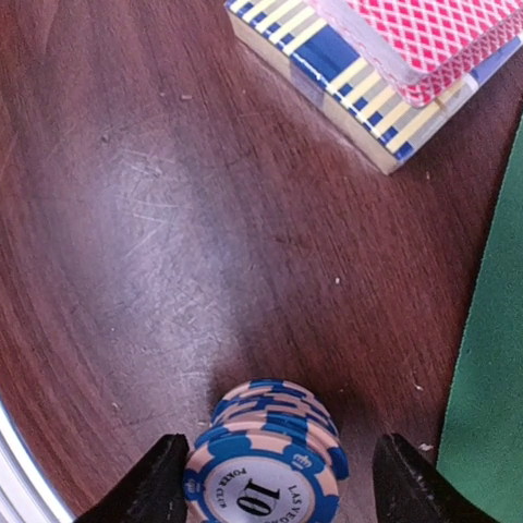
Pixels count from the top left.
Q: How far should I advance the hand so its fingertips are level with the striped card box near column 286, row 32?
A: Something like 1.4 inches.
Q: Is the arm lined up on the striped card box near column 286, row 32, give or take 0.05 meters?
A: no
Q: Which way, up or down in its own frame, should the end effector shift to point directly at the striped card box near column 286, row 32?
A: You'd move up.
